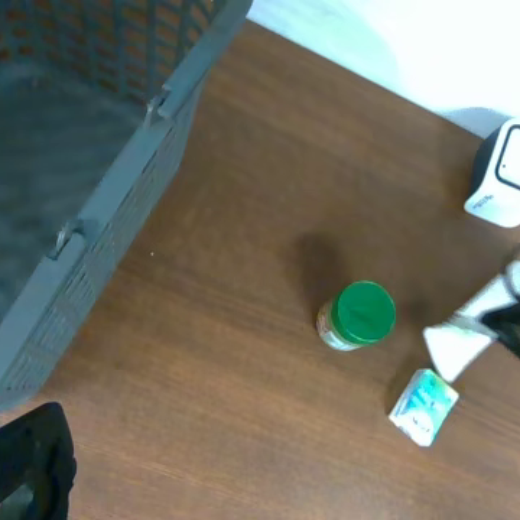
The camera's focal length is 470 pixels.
Q1. To remove the white barcode scanner @ (516, 149) from the shot by discarding one half, left or right, which half goes?
A1. right

Q2. From the camera's perspective, is 'to the left of the jar @ (356, 318)' a wrong description of where the white barcode scanner @ (516, 149) is?
A2. yes

Q3. With image rows numbered from the top starting at zero, is the row number of the jar @ (356, 318) larger than that of the white barcode scanner @ (516, 149)?
A3. yes

Q4. In a Cartesian frame with y pointing up over the image, would subtracting the y of the jar @ (356, 318) from the y of the white barcode scanner @ (516, 149) give a negative or positive number?
A4. positive

